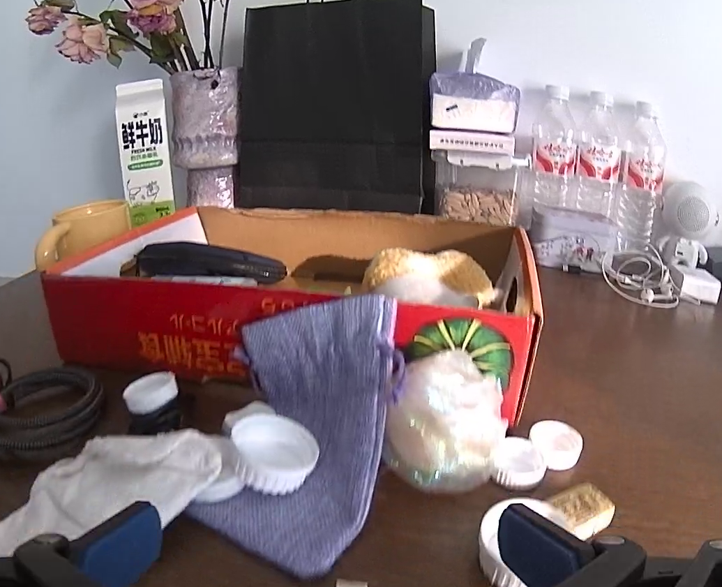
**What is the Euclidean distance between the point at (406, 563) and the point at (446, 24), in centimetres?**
70.2 cm

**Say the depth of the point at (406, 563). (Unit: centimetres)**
19.0 cm

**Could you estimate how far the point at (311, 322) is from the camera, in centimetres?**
26.9 cm

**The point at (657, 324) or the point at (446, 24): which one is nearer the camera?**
the point at (657, 324)

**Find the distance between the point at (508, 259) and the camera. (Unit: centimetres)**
46.1 cm

